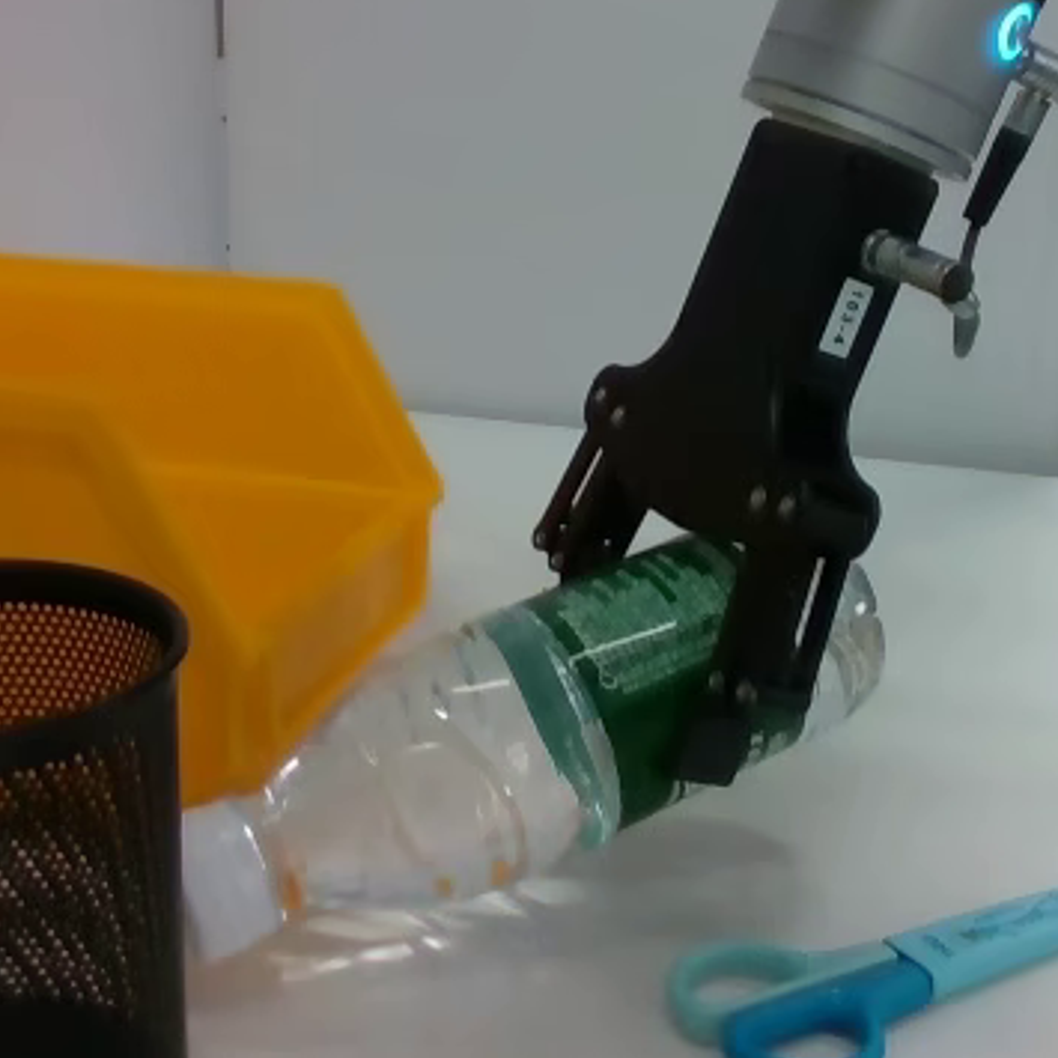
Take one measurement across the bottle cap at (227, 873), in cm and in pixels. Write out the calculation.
Physical span ≈ 3.0 cm
Endpoints: (218, 805), (239, 952)
Apparent span = √((239 - 218)² + (952 - 805)²) = 148 px
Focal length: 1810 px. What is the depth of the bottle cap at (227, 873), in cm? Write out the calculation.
Distance = focal length × physical span / apparent span = 1810 × 3.0 / 148 = 36.7 cm
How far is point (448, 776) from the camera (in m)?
0.387
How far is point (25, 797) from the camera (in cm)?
29.3
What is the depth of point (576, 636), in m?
0.403
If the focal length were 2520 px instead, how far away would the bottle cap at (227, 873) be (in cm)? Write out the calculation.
Distance = focal length × physical span / apparent span = 2520 × 3.0 / 148 = 51.1 cm
